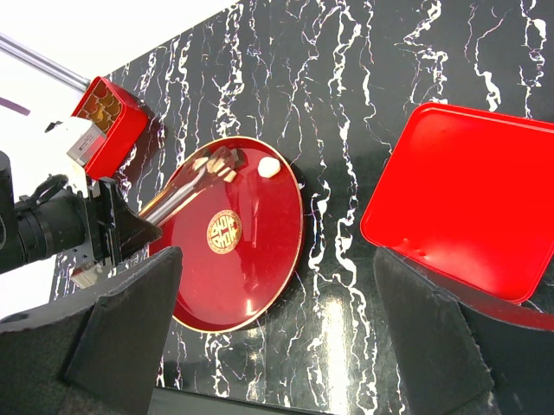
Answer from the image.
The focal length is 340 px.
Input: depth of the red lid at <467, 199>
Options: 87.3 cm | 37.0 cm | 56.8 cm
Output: 37.0 cm
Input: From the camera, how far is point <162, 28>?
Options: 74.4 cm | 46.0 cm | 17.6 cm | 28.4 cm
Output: 74.4 cm
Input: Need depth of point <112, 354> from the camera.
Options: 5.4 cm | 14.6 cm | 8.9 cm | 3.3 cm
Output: 8.9 cm
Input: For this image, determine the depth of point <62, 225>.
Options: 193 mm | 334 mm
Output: 334 mm
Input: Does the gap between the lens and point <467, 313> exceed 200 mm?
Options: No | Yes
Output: No
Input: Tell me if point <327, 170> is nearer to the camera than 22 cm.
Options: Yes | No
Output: No
